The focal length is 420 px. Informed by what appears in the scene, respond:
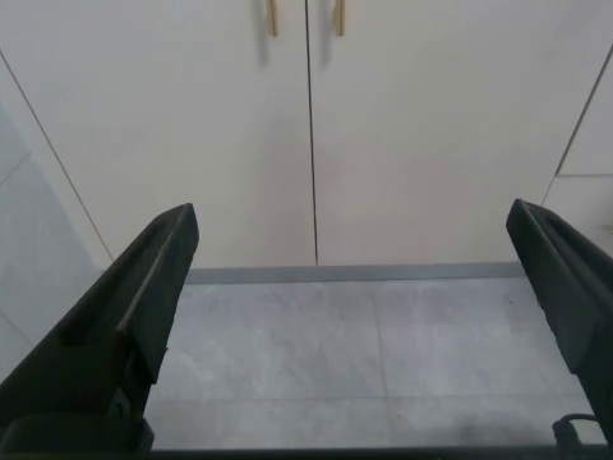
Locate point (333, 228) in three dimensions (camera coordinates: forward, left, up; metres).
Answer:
(0.800, -0.054, 0.004)

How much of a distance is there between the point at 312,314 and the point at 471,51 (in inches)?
23.79

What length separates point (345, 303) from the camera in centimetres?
93.8

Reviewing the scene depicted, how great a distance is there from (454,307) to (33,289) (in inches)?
31.96

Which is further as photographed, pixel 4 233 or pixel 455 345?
pixel 455 345

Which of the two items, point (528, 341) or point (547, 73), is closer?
point (547, 73)

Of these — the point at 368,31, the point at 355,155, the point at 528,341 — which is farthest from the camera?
the point at 528,341

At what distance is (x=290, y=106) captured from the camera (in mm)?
625

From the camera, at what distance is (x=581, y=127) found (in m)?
0.638

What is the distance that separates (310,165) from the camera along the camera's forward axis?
698 millimetres

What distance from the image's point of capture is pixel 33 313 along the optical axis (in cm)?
69.2

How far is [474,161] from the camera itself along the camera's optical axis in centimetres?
68.5

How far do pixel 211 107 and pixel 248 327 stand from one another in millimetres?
484

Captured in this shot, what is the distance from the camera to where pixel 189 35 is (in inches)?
21.85

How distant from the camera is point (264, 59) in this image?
0.576 metres

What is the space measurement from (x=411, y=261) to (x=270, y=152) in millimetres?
384

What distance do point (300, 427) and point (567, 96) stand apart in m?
0.710

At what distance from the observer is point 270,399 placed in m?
0.795

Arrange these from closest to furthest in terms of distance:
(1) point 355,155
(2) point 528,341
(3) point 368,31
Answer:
1. (3) point 368,31
2. (1) point 355,155
3. (2) point 528,341

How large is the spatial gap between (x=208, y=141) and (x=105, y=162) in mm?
183

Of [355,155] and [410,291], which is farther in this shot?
[410,291]

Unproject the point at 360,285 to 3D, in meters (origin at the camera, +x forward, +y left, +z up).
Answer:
(0.967, -0.128, -0.129)

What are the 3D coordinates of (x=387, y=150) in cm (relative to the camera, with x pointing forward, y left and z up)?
(67.3, -13.3, 13.1)
